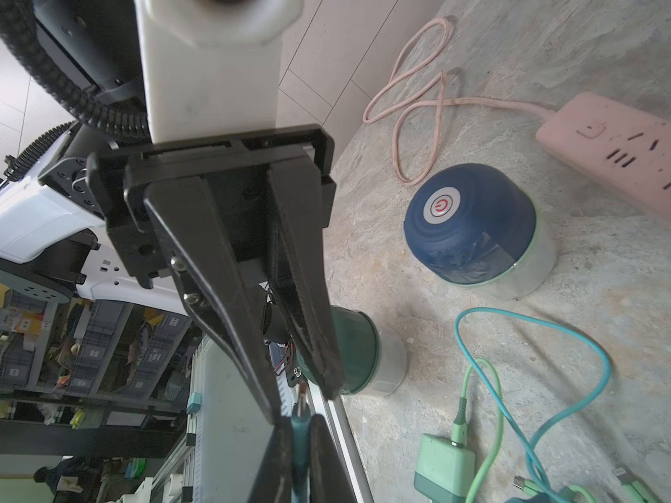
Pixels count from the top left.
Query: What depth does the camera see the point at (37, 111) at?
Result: 47.1 cm
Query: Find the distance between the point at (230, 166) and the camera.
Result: 11.0 cm
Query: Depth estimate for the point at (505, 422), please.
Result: 25.6 cm
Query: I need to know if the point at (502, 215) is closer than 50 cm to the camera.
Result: yes
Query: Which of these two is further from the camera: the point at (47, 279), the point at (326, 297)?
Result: the point at (47, 279)
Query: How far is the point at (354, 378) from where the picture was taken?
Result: 28.8 cm
